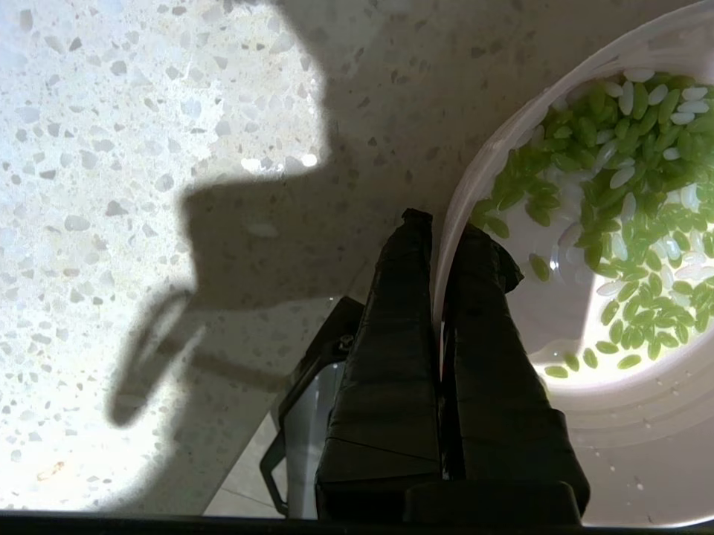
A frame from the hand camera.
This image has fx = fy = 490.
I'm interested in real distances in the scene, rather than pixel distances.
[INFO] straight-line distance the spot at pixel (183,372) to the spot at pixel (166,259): 35 mm.
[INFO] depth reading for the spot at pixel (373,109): 120 mm.
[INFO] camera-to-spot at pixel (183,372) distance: 145 mm.
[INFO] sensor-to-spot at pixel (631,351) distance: 149 mm.
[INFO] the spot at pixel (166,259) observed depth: 132 mm.
